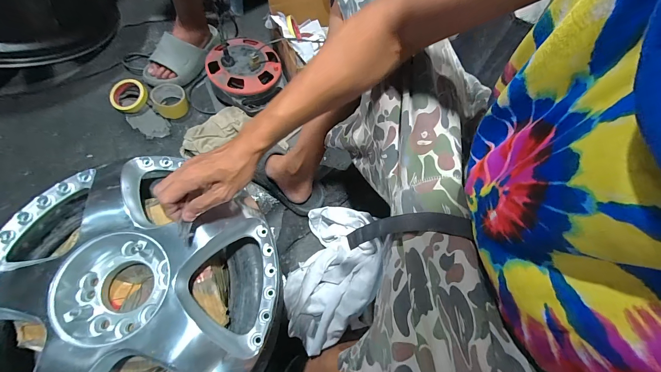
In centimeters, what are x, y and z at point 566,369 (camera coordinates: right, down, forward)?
(16.7, 13.0, 20.1)

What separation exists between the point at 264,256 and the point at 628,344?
16.28 inches

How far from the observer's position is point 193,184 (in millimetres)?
361

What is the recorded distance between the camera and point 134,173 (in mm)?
476

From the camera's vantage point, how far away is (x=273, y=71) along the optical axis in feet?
2.640

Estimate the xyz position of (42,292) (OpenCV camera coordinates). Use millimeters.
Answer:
(-384, 143, 379)

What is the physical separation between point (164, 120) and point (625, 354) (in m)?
0.951

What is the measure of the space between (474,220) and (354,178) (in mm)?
495

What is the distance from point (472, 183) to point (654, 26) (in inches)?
6.67

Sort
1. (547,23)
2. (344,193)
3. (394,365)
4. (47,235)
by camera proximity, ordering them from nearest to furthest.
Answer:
1. (547,23)
2. (394,365)
3. (47,235)
4. (344,193)

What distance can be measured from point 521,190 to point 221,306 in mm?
441

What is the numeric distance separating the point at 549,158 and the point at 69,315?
0.565 meters

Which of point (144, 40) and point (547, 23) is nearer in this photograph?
point (547, 23)

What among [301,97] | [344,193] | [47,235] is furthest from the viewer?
[344,193]

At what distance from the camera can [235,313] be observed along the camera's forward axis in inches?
19.08

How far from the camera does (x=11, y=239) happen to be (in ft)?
1.453

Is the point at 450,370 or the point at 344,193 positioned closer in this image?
the point at 450,370

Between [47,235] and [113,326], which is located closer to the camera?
[113,326]

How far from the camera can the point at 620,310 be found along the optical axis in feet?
0.544

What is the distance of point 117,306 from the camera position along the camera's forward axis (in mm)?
438

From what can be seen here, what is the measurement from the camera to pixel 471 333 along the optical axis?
22.9 centimetres

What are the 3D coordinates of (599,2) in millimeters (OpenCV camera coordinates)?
(160, -109, 169)

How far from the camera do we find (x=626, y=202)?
14.5 centimetres
